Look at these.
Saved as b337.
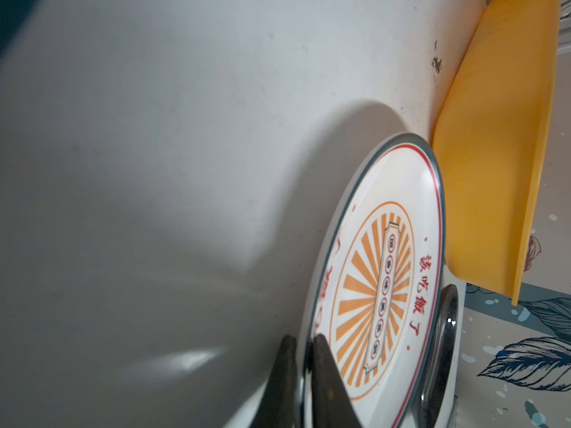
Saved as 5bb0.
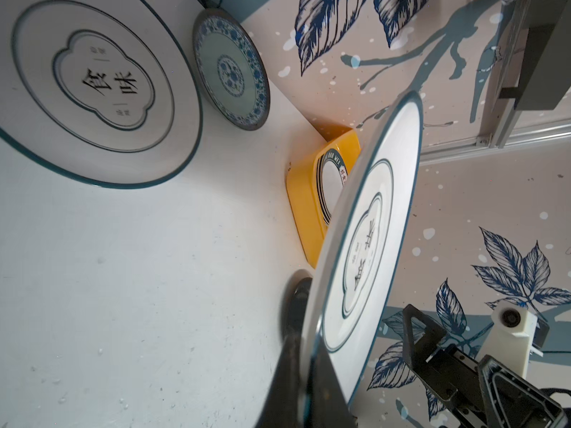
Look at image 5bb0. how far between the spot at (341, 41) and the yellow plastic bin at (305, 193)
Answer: It comes to 24.6 centimeters.
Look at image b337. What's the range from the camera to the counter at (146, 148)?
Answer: About 5.5 centimeters.
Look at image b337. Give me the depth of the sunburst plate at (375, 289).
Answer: Depth: 14.2 centimeters.
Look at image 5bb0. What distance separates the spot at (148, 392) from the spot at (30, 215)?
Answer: ~17.4 centimeters
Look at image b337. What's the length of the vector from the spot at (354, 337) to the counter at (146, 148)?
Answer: I get 12.5 centimeters.
